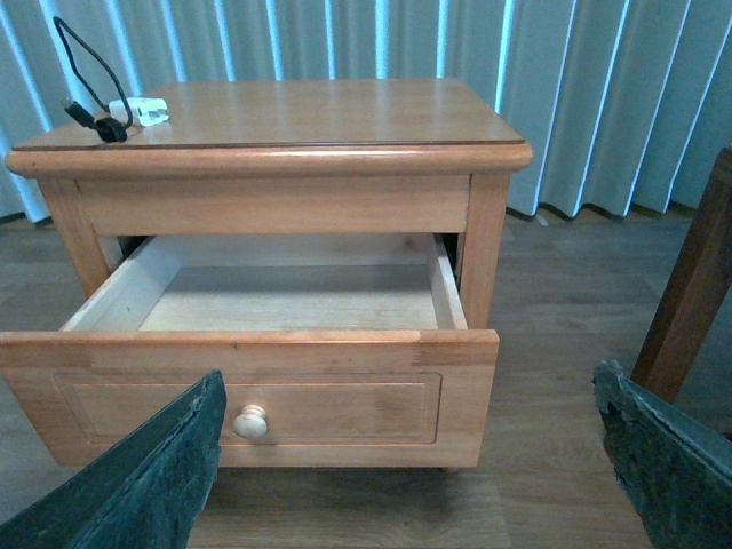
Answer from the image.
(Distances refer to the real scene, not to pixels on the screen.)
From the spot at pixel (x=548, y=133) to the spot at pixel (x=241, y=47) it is 0.882 meters.
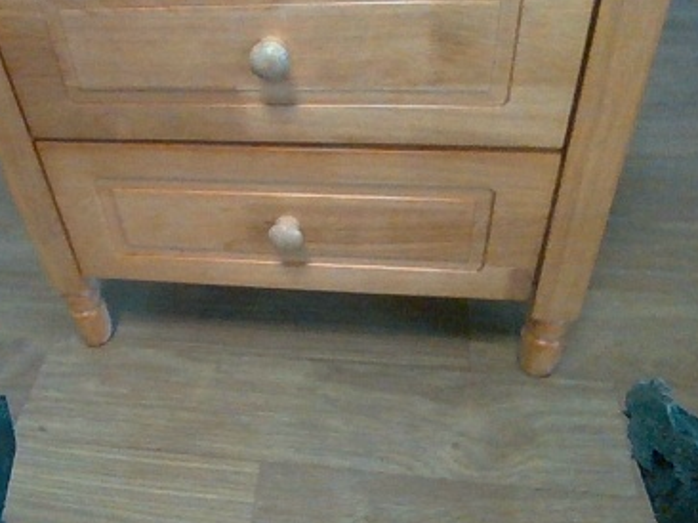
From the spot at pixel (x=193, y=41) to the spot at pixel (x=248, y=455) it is 0.346 meters.
